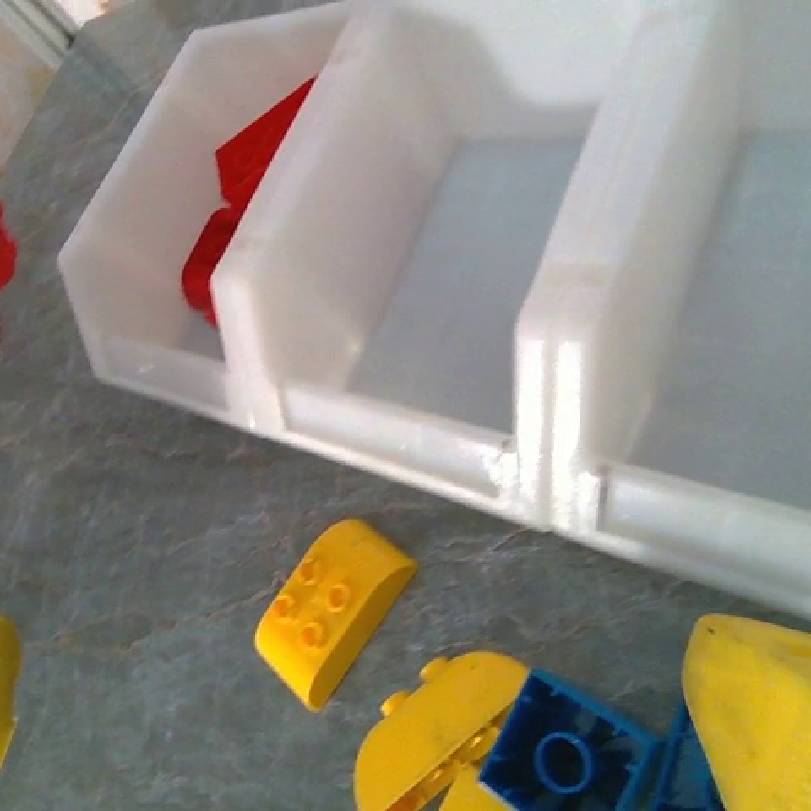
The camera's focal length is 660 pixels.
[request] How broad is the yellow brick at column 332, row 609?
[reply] Around 36 mm across.
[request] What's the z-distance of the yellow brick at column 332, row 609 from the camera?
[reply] It's roughly 225 mm from the lens.
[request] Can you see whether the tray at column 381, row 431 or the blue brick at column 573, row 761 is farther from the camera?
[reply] The farther one is the tray.
